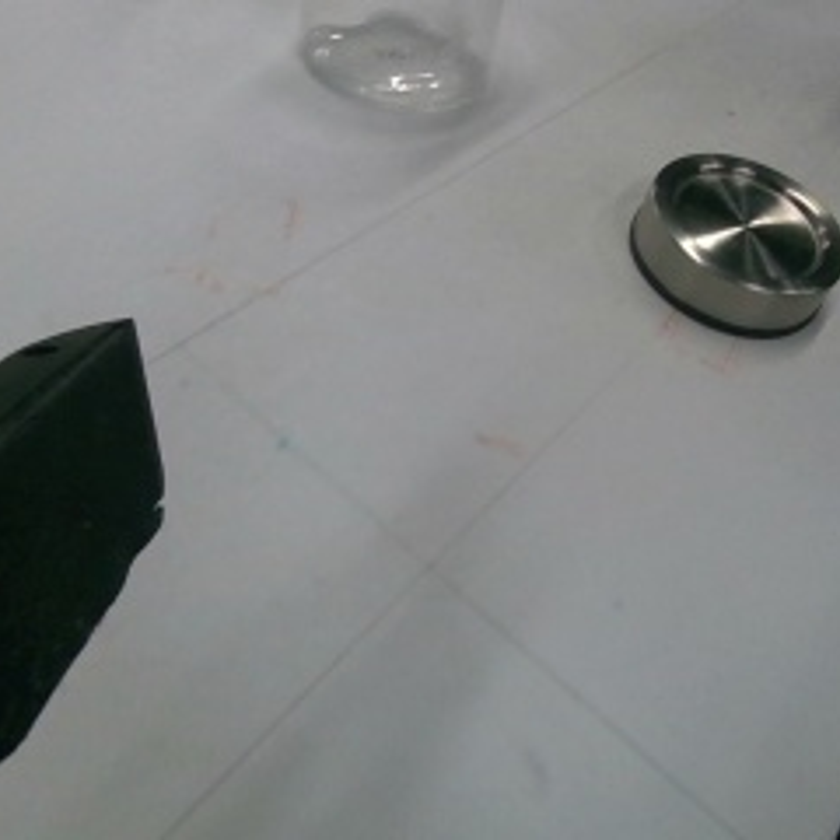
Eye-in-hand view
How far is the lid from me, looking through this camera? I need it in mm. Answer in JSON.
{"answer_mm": 256}
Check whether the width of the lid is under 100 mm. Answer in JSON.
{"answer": true}
